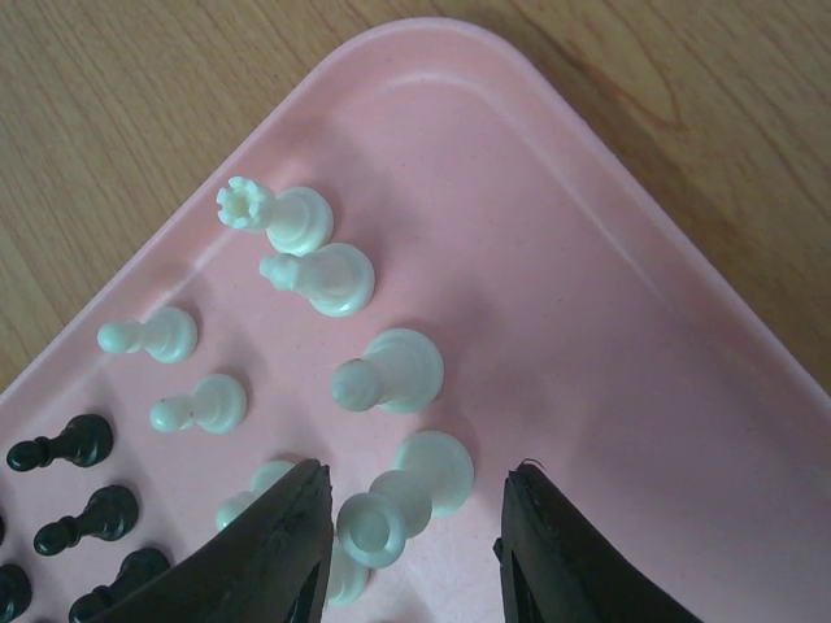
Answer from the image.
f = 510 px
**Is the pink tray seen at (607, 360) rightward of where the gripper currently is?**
Yes.

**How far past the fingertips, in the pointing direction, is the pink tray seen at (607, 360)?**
2.1 cm.

